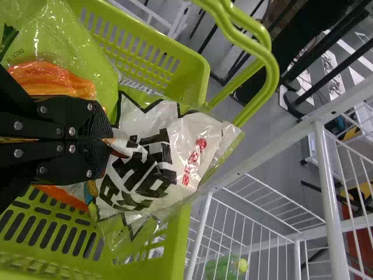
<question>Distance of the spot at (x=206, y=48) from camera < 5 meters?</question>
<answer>yes</answer>
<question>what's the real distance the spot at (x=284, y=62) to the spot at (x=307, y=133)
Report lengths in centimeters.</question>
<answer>~153.3 centimeters</answer>
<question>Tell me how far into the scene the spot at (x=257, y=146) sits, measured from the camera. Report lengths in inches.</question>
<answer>~68.8 inches</answer>
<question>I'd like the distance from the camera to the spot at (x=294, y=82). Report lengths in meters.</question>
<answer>~2.539 meters</answer>
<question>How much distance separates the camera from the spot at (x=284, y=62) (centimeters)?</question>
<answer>~165.2 centimeters</answer>
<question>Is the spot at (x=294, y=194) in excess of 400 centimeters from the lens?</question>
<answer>no</answer>
